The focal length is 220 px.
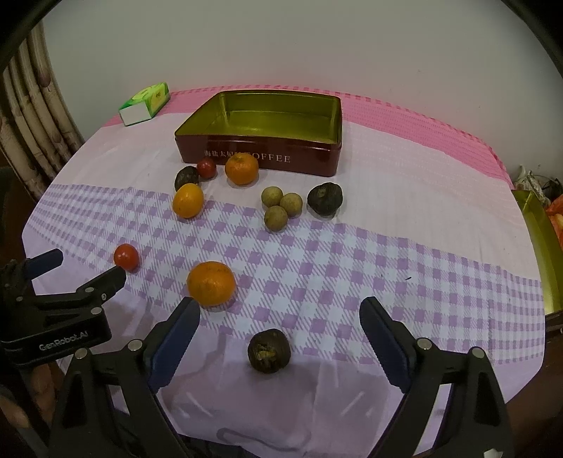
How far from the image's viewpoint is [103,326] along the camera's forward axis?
8.0cm

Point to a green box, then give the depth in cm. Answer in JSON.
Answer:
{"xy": [144, 104], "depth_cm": 37.3}

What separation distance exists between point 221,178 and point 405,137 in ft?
1.129

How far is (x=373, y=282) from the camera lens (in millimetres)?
189

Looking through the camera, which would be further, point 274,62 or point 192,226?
point 274,62

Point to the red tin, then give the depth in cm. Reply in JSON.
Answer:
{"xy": [306, 160], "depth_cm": 25.4}

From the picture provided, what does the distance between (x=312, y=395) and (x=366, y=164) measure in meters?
0.288

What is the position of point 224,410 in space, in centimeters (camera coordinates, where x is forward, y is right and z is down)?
(13.2, -4.4, 13.6)

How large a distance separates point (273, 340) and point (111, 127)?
2.322 feet

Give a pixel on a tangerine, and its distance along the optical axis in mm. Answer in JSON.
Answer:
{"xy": [242, 168], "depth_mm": 241}

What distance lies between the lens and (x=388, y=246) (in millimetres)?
209

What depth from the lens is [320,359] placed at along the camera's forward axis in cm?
15.6

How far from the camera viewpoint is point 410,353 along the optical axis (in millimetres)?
61

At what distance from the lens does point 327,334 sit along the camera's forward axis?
0.166m

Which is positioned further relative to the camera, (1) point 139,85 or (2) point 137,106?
(1) point 139,85

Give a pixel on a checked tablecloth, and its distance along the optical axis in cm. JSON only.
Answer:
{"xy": [387, 247], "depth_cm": 20.9}

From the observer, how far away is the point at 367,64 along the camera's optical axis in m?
0.343

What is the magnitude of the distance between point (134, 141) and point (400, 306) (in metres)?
0.532

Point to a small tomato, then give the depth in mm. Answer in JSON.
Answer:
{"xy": [207, 167], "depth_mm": 254}

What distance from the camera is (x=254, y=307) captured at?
7.09 inches

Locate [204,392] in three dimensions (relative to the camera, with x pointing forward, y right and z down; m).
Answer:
(0.139, -0.061, 0.125)

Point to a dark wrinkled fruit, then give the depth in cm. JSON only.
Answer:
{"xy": [269, 351], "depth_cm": 14.1}

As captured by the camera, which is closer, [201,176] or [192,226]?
[192,226]
